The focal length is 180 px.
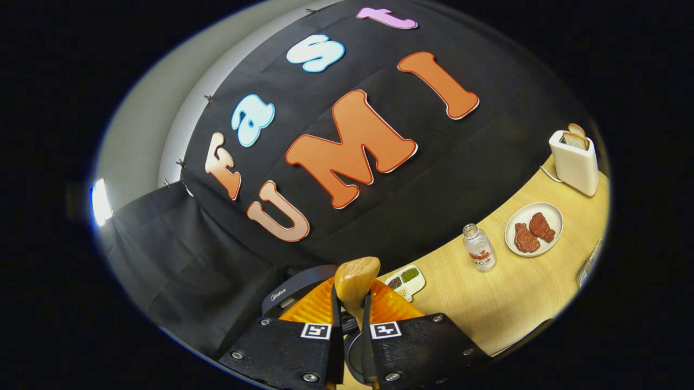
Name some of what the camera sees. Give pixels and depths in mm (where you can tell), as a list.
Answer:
- toaster (574, 157)
- grain tray (405, 279): 550 mm
- plate (553, 214)
- bottle (479, 248): 292 mm
- spoon handle (355, 285): 98 mm

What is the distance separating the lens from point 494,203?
0.48 metres

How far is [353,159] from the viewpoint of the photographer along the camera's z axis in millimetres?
529

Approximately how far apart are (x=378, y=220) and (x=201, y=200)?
1039mm

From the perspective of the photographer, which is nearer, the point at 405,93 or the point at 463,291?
the point at 463,291

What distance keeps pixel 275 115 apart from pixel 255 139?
157 millimetres

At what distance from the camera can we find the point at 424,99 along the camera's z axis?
40.6 centimetres

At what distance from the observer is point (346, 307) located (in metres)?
0.10

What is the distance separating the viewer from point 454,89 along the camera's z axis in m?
0.36

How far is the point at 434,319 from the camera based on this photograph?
5.8cm

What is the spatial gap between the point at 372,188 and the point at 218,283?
89.7 cm

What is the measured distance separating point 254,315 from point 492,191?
1.23 m

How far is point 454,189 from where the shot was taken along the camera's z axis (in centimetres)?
50.3

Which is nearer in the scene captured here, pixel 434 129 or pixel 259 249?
pixel 434 129

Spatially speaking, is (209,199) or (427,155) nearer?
(427,155)

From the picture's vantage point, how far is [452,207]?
20.93 inches

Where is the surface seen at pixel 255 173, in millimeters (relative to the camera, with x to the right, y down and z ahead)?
(-406, -122, 669)

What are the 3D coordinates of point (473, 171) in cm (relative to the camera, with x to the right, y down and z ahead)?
(41.2, -10.2, 46.2)
